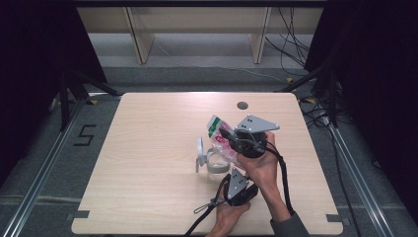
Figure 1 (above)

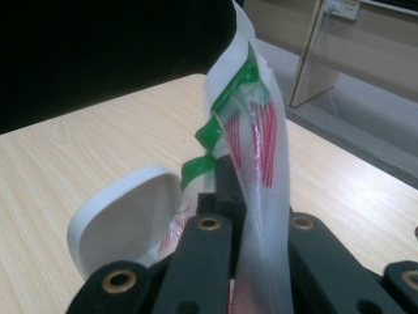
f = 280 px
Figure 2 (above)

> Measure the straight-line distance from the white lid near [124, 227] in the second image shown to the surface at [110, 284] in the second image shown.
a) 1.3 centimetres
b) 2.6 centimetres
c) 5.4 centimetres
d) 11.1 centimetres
d
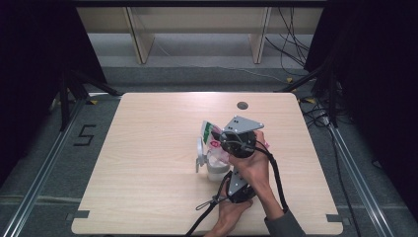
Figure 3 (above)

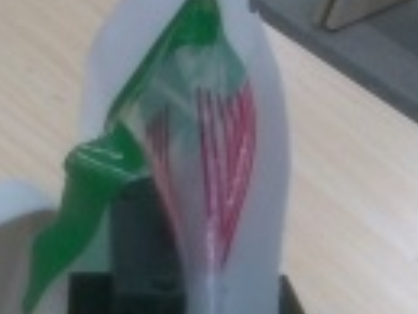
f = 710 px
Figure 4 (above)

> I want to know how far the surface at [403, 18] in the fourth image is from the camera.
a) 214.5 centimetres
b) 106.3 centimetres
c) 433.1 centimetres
a
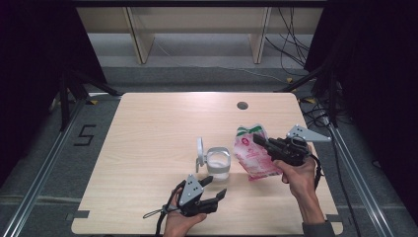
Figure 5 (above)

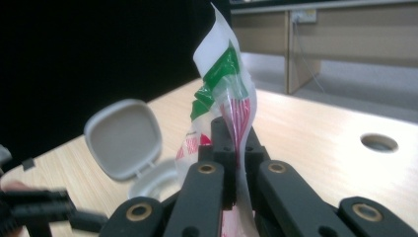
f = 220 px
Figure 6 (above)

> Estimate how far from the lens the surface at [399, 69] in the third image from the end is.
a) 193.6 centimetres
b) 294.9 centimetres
a
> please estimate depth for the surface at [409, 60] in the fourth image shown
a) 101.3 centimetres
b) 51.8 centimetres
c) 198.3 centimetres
c
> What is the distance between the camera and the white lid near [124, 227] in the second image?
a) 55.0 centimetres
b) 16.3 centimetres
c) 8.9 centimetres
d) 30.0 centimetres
b
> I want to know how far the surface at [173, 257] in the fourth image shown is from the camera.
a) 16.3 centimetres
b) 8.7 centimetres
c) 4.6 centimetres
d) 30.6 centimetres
b
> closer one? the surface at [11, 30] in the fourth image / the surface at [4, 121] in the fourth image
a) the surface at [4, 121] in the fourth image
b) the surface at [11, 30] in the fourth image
a
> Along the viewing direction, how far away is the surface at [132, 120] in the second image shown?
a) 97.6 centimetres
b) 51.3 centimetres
b
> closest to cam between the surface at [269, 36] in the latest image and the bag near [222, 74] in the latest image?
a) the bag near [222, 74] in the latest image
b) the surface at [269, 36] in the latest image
a
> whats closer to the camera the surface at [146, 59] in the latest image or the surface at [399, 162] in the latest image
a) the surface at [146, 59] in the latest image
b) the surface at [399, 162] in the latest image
b
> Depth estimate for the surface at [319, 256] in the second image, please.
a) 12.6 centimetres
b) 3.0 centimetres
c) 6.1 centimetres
c
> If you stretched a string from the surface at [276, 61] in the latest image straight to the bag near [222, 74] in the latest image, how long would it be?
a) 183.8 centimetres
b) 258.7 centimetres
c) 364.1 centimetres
b
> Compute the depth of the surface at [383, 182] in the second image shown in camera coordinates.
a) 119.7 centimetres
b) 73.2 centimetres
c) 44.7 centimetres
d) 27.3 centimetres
c
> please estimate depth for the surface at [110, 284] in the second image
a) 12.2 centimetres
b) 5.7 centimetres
b
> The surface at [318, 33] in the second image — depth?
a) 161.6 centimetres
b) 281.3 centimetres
a
